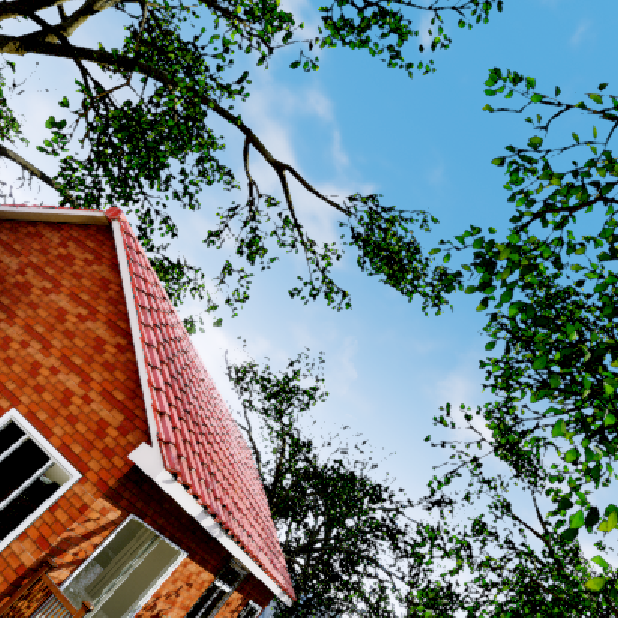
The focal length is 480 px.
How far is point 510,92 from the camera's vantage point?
520 centimetres

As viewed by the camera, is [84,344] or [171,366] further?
[171,366]

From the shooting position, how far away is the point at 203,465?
9923mm

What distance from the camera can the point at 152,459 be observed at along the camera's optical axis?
25.0 ft

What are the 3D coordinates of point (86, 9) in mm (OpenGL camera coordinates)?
(-5854, 8023, -13815)

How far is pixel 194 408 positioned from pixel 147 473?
3876 millimetres

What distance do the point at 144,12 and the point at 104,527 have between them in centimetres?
940

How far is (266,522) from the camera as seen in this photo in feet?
55.6

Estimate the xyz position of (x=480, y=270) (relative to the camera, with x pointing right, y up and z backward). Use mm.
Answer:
(1653, 361, -4407)

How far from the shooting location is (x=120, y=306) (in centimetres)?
1010

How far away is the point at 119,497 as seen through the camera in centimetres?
802

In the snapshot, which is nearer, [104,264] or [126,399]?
[126,399]

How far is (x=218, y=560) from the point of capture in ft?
40.2

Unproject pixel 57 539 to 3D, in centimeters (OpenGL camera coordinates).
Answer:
(-355, -332, -737)

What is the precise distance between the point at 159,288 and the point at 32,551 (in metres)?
6.57

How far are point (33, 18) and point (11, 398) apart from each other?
9.10 m

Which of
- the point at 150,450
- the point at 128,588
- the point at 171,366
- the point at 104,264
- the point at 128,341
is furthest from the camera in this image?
the point at 128,588

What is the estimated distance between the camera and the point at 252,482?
17.4m

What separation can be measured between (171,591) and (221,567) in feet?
5.98

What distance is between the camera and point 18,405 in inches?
351

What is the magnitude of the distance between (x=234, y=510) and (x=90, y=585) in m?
4.34

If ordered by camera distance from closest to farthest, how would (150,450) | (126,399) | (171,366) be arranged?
(150,450)
(126,399)
(171,366)

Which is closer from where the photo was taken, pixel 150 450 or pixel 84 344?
pixel 150 450
